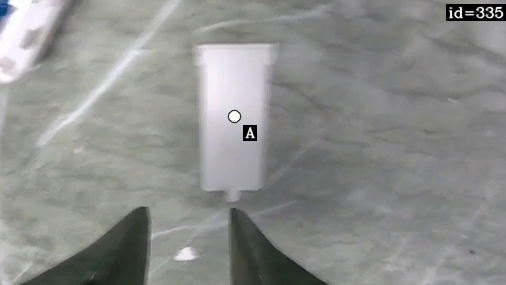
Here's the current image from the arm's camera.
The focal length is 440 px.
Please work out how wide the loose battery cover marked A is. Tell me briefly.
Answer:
Best guess: 0.027 meters.
